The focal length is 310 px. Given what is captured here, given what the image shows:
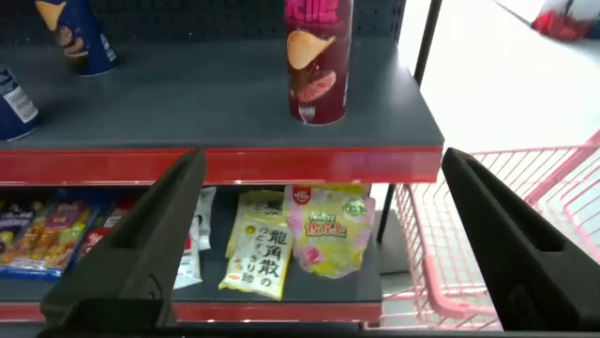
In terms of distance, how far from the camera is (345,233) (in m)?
0.574

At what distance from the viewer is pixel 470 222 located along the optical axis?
0.106m

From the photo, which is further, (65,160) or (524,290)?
(65,160)

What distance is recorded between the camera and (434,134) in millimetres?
319

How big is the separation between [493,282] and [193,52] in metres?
0.532

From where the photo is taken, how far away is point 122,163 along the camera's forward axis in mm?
330

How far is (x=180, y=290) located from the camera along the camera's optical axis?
0.638 metres

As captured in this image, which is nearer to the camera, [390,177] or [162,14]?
[390,177]

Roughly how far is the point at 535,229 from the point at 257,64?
439 millimetres

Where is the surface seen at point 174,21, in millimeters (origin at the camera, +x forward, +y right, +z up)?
(523, -211, 256)

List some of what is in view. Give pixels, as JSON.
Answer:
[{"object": "pink wire shopping cart", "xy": [427, 245]}]

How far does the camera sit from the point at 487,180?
0.105 m

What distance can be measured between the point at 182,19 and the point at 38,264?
0.603 meters

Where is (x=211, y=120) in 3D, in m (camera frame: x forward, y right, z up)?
(0.354, -0.100, 0.056)

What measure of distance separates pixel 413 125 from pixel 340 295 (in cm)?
42.5

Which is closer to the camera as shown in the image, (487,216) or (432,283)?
(487,216)

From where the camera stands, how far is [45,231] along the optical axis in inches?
28.14

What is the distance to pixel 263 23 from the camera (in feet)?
1.723
